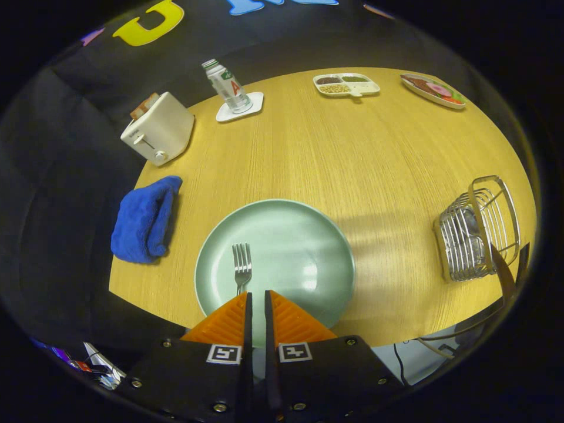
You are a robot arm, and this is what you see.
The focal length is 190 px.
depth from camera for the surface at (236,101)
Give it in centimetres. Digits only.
43.9
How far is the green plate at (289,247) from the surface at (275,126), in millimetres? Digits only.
322
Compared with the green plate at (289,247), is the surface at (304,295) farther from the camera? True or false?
False.
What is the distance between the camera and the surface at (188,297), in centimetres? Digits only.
25.8
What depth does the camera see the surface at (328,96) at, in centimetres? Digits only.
42.0
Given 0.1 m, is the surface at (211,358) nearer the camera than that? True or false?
True.
